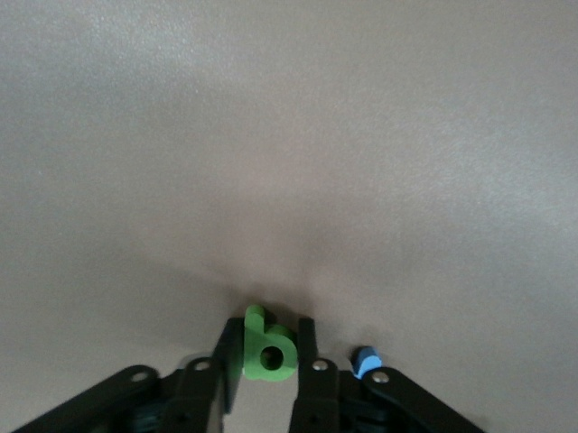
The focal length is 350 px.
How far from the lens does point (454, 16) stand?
0.426 ft

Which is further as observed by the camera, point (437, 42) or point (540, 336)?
point (540, 336)

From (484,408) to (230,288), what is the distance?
13.4 centimetres

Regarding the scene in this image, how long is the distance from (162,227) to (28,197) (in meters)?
0.056

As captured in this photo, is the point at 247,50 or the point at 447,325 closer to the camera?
the point at 247,50

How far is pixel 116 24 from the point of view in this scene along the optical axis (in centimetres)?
13.0

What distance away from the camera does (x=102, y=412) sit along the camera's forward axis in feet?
0.306

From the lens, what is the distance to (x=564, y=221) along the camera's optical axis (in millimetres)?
146

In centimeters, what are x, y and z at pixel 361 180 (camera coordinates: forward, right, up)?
(14.3, 2.8, 1.6)

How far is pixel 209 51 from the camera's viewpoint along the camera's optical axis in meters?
0.132

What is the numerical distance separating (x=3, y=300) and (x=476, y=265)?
0.208 metres

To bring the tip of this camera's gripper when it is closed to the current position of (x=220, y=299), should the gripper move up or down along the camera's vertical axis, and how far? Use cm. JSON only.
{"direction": "up", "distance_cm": 2.8}

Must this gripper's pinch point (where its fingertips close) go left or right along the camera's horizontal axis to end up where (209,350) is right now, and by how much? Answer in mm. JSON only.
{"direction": "left", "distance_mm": 27}

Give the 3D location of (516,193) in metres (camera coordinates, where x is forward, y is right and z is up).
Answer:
(0.144, 0.093, 0.011)

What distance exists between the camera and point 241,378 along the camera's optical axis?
162mm

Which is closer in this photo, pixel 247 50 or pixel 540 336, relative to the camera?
pixel 247 50

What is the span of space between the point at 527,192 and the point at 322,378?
11.2cm

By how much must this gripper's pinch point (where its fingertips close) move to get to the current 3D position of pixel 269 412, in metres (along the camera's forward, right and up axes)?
(0.002, 0.000, -0.030)

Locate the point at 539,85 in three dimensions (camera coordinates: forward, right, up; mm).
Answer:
(135, 96, 53)

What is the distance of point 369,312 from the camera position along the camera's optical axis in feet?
0.509

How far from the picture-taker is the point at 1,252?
149 millimetres

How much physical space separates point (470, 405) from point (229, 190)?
0.495ft

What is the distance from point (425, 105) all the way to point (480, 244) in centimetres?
6.3

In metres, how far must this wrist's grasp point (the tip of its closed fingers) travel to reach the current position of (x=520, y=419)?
0.125

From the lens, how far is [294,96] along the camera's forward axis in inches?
5.35
